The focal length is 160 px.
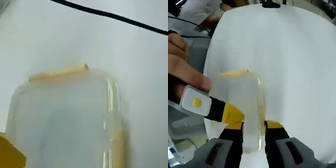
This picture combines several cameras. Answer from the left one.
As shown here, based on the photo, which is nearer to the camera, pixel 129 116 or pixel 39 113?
pixel 129 116

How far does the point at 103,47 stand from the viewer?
252 millimetres

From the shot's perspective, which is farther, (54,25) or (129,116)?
(54,25)

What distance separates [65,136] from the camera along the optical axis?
202mm

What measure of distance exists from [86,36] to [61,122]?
0.15 m

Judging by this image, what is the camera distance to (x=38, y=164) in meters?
0.20

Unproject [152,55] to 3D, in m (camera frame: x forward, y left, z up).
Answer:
(0.216, -0.096, 0.042)

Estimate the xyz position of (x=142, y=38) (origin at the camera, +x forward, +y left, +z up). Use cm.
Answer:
(23.5, -9.0, 7.1)

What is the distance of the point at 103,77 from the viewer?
22.4 centimetres

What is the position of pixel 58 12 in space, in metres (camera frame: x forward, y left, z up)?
(0.349, 0.058, 0.164)

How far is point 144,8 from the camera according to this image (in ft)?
0.87

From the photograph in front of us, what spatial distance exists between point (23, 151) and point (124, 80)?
17.3cm

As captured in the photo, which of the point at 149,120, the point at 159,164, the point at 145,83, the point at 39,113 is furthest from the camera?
the point at 39,113

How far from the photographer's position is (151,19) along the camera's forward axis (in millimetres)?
248

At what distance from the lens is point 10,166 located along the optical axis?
83 millimetres

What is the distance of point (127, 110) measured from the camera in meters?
0.19

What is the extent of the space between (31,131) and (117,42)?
0.19 meters

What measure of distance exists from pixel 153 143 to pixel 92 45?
0.17m

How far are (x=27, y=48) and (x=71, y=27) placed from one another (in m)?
0.10

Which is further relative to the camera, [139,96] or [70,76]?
[70,76]

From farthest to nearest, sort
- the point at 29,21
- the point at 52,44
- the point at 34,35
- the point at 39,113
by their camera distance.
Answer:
the point at 29,21 → the point at 34,35 → the point at 52,44 → the point at 39,113

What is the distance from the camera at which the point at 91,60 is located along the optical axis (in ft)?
0.81

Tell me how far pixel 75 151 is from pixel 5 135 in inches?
5.01
